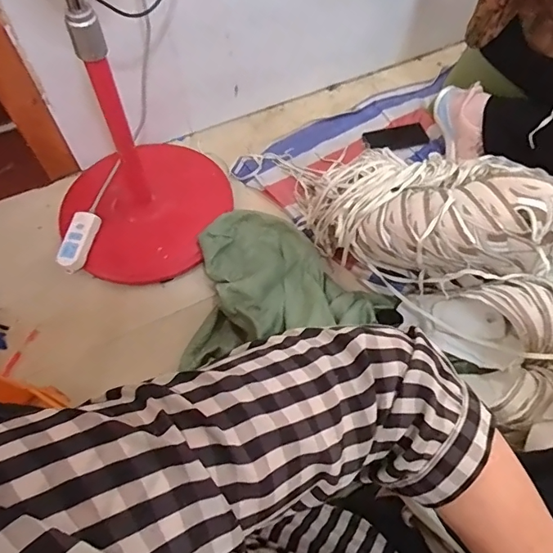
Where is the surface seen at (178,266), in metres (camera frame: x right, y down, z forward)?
(-0.227, -0.024, 1.069)

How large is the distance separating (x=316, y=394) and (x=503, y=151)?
0.99m

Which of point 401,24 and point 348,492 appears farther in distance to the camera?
point 401,24

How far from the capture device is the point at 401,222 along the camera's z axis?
0.83 m

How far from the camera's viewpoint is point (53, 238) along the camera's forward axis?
124.0 centimetres

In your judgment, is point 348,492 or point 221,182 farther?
point 221,182

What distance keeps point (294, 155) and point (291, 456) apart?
3.743 feet

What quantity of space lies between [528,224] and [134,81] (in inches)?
35.57

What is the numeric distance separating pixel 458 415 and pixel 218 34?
1.14m

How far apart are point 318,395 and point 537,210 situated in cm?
74.4

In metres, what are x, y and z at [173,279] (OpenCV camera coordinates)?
(-0.239, 0.007, 1.064)

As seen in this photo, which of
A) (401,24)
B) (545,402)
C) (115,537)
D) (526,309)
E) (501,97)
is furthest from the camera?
(401,24)

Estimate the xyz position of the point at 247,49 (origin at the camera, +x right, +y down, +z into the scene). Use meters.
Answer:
(-0.077, -0.604, 1.226)

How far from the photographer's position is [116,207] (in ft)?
3.77

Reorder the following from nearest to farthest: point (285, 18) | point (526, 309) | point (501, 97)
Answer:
point (526, 309) < point (501, 97) < point (285, 18)

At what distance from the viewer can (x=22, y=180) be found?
4.378 ft

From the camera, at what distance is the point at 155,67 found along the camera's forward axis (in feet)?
3.64

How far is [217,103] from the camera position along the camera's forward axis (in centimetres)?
130.9

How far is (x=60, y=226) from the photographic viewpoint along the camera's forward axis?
1248mm

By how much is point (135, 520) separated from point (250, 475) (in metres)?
0.05

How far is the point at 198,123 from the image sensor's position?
1335 millimetres

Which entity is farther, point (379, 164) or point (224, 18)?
point (224, 18)

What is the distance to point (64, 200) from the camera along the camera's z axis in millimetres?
1264
